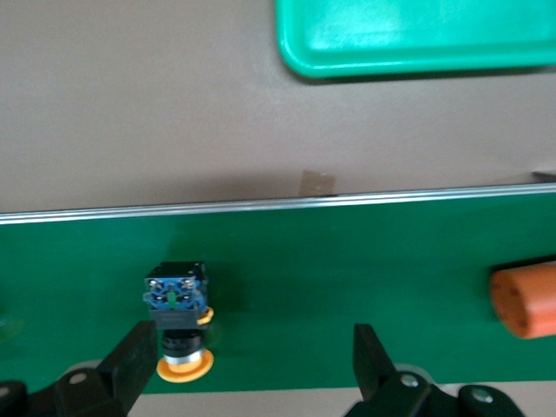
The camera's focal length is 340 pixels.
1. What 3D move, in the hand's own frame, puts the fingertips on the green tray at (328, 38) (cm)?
Right by 5.0 centimeters, then up by 18.3 centimeters, then forward by 12.3 centimeters.
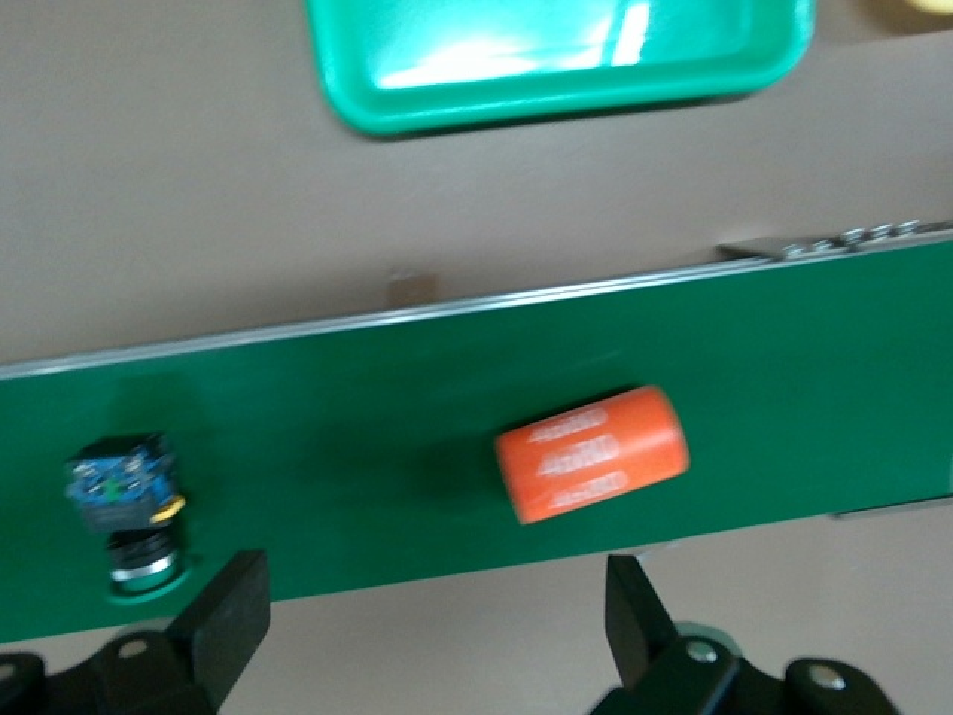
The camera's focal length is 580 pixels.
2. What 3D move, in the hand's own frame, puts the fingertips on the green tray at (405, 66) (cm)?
Left by 2.8 centimeters, then up by 19.9 centimeters, then forward by 16.7 centimeters.
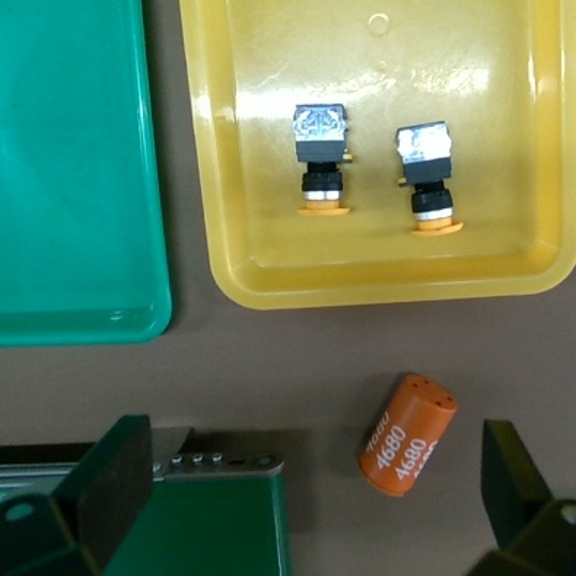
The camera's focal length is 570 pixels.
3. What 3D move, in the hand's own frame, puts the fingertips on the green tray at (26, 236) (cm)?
Left by 24.4 centimeters, then up by 2.2 centimeters, then forward by 27.6 centimeters.
